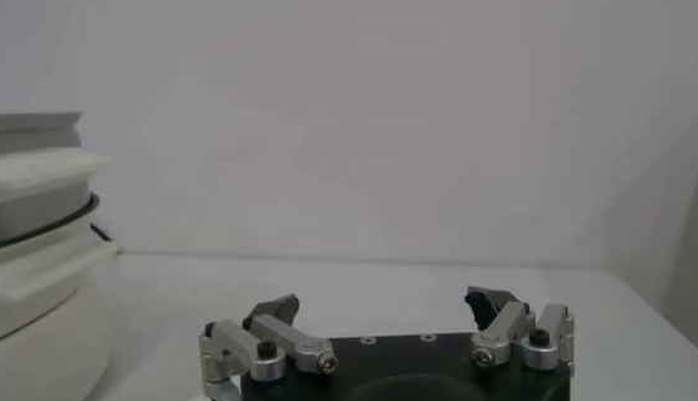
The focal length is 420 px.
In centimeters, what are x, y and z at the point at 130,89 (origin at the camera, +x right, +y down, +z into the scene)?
(-30.7, -15.5, 58.8)

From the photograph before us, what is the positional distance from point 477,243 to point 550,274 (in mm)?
102

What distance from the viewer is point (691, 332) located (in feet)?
1.81

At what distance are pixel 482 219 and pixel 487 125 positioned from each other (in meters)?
0.13

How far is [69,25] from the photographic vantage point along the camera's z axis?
22.67 inches

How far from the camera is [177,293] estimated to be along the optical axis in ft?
1.71

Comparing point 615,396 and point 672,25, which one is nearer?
point 615,396

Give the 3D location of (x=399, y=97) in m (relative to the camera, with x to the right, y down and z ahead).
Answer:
(0.065, -0.133, 0.534)

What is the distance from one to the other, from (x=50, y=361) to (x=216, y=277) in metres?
0.28

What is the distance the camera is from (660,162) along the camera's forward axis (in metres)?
0.51

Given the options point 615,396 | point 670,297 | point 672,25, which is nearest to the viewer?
point 615,396

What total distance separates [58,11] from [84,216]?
42.2cm

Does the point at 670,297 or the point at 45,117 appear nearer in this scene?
the point at 45,117

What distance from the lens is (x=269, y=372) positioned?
138 millimetres

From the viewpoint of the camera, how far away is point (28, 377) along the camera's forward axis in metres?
0.28

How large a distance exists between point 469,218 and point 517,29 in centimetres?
24.4

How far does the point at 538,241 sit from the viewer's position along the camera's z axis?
1.833 feet

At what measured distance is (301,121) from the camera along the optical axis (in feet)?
1.85

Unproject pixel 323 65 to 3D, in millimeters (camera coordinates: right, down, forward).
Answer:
(-32, -174, 538)

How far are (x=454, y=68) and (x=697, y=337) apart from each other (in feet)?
1.64

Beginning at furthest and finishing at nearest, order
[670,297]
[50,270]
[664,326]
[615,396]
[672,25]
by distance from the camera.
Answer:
[670,297], [672,25], [664,326], [615,396], [50,270]

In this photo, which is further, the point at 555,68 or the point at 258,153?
the point at 258,153

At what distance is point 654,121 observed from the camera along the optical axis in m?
0.50
